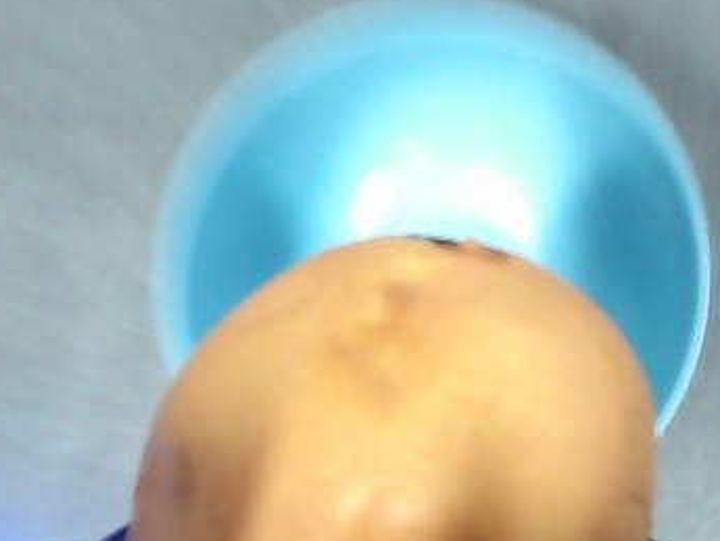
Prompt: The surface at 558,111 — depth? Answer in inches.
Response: about 8.8 inches

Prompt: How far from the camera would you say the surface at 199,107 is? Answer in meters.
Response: about 0.284 meters

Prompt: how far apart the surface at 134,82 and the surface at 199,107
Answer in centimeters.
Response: about 2.2 centimeters

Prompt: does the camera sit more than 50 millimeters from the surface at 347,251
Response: yep

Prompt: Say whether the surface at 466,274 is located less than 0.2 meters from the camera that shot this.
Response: yep

